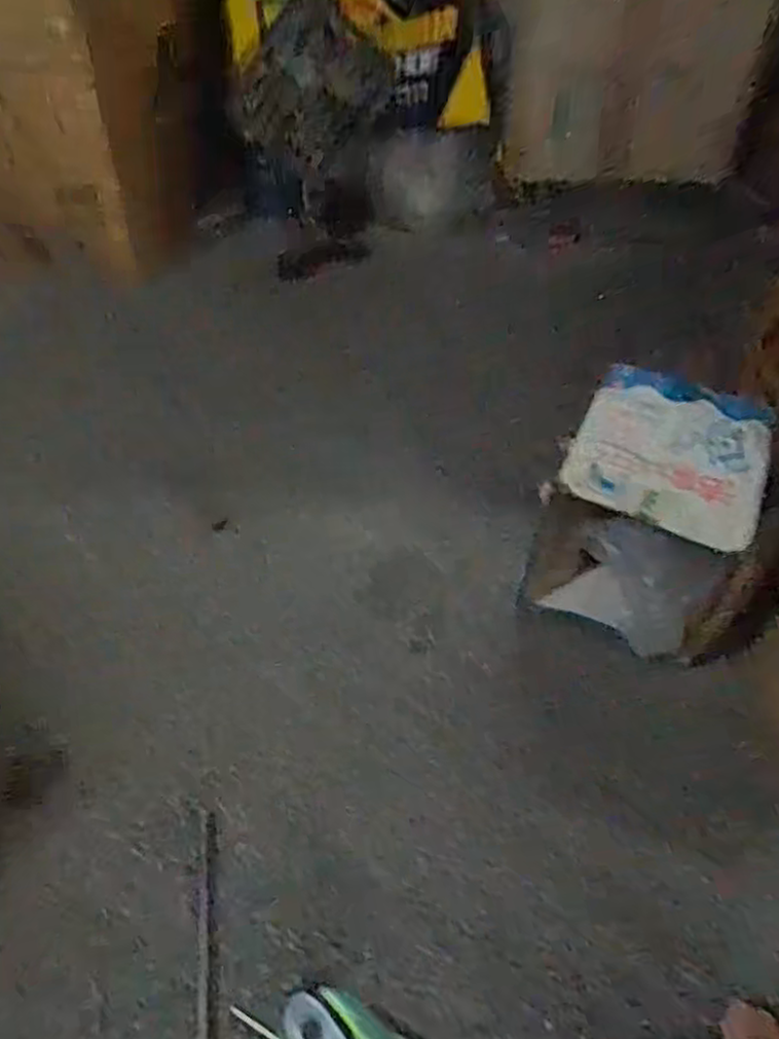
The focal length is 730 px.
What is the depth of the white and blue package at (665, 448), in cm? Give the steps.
Edges: (580, 423), (765, 494)
True size ≈ 22.1 cm
Size in pixels = sqrt((765 - 580)^2 + (494 - 423)^2) = 198 px
Distance = focal length * true size / size in pixels = 730 * 22.1 / 198 = 81.5 cm
